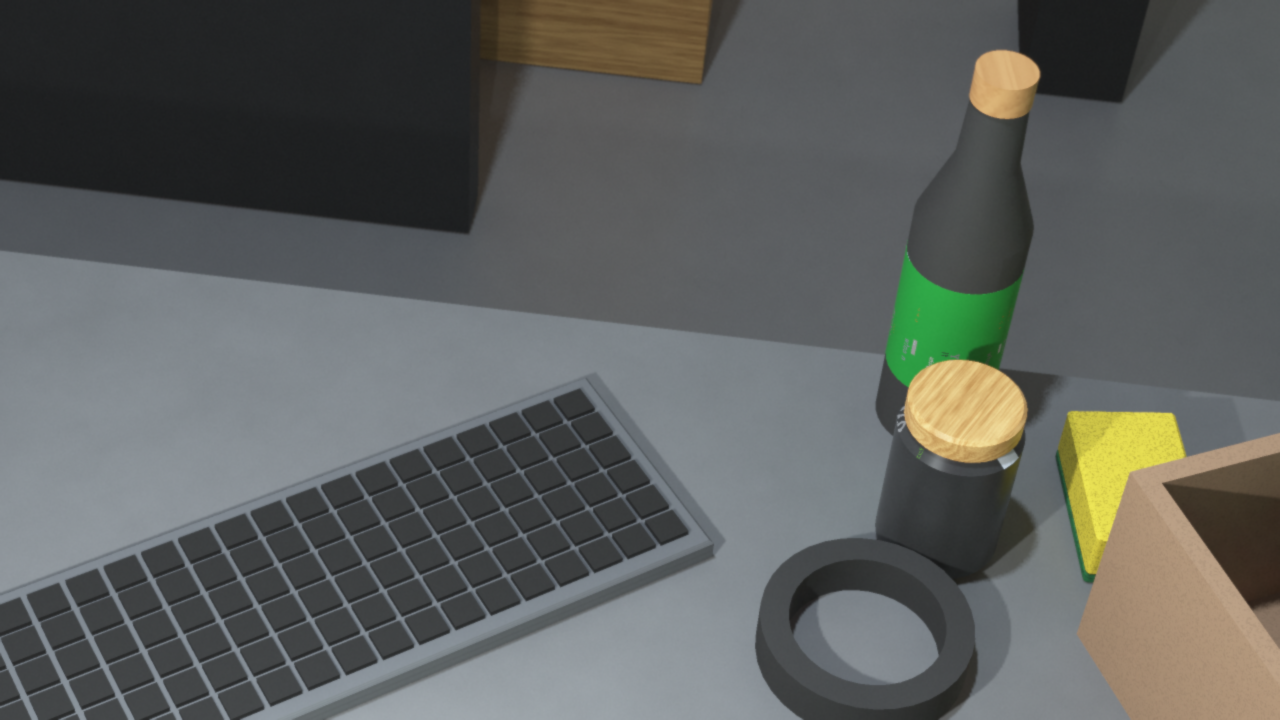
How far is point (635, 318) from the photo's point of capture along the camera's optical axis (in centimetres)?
211.3

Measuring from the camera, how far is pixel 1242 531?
1.054 meters

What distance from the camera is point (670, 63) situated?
7.729ft

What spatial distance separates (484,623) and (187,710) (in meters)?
0.145

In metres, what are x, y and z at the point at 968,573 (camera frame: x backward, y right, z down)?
(-1.100, 0.164, 0.107)

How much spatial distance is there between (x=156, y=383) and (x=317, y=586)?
7.04 inches

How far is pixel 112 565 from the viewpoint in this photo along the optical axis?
1.058 metres

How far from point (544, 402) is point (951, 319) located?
21.7 cm

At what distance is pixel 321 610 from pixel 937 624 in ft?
0.977

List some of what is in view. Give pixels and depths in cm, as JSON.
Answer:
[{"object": "jar", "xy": [953, 465], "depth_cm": 104.4}]

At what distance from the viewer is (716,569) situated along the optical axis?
1101 millimetres

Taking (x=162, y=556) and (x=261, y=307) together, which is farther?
(x=261, y=307)

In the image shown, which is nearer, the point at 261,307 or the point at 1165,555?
the point at 1165,555

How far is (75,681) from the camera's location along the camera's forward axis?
1009mm

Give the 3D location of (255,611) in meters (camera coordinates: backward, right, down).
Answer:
(-1.043, -0.183, 0.119)

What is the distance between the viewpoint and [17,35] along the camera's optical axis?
2.062 meters

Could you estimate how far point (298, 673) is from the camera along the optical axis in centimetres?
102.3

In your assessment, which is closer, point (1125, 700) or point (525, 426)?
point (1125, 700)
